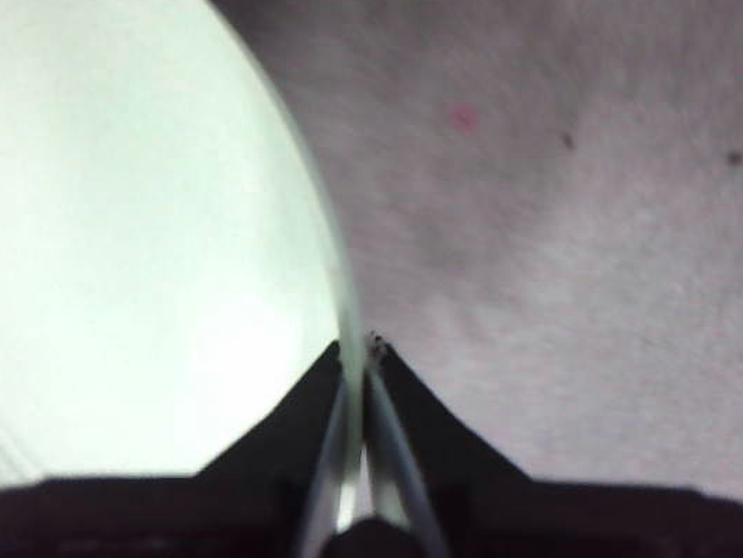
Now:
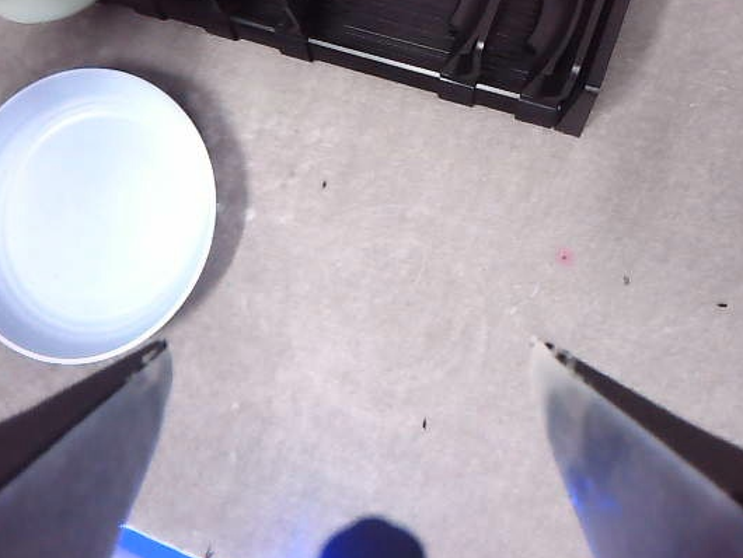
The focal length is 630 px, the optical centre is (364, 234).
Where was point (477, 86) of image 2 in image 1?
out of view
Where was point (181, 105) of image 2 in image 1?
out of view
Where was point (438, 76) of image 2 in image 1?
out of view
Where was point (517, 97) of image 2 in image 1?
out of view
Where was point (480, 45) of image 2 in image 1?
out of view
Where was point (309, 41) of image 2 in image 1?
out of view
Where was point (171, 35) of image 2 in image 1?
out of view
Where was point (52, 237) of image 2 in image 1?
out of view
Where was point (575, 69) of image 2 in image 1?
out of view
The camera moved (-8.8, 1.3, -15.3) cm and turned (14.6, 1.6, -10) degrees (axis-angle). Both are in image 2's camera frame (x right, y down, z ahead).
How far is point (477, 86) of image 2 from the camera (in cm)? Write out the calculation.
Same point in image 1: out of view, so can't triangulate
Estimated depth: about 38.7 cm
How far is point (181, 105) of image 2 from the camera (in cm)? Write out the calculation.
Same point in image 1: out of view, so can't triangulate
Estimated depth: about 44.7 cm
